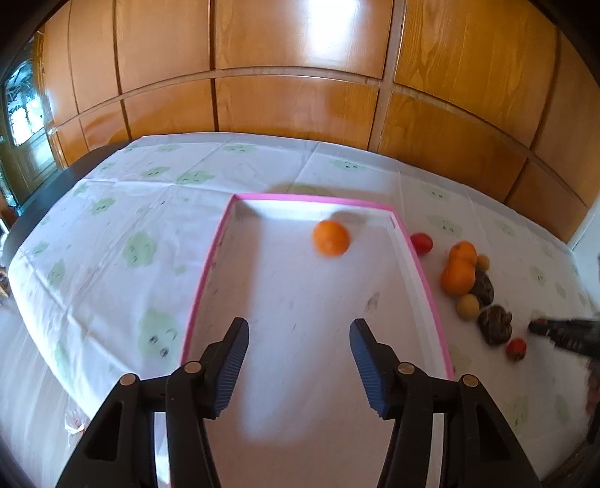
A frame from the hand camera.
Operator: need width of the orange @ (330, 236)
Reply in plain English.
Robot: 37mm or so.
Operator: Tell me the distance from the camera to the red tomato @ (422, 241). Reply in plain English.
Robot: That's 235mm.
